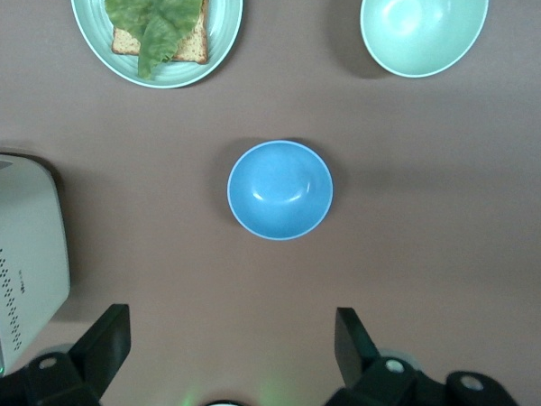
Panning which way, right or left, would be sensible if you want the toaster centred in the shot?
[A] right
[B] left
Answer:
[B] left
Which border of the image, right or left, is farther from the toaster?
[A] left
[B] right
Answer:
[B] right
